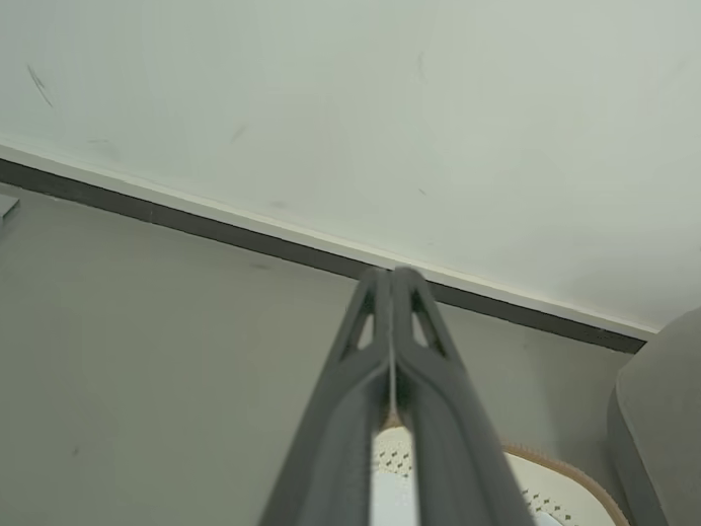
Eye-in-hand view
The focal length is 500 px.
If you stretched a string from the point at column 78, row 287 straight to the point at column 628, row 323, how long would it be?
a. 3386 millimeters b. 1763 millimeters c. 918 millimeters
c. 918 millimeters
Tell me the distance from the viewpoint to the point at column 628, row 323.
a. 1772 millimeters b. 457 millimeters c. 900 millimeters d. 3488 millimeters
c. 900 millimeters
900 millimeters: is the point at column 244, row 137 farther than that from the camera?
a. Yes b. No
b. No
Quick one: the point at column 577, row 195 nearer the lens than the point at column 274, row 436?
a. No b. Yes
a. No
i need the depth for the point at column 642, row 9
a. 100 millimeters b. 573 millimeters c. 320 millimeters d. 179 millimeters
b. 573 millimeters
